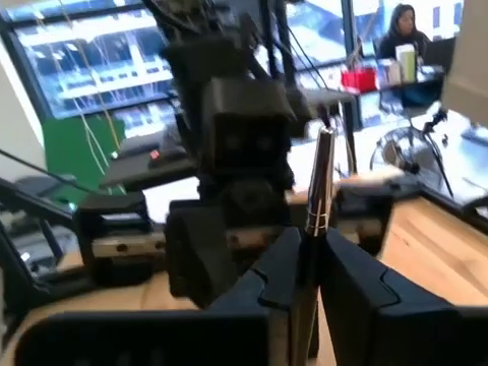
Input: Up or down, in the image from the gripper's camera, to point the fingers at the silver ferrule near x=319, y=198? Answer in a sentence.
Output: Judging by the wrist camera, the tool tip reaches alignment with the silver ferrule near x=319, y=198 by moving up.
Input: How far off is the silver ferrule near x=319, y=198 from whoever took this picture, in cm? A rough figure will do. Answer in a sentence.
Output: Seen from the camera, the silver ferrule near x=319, y=198 lies at a depth of 9 cm.
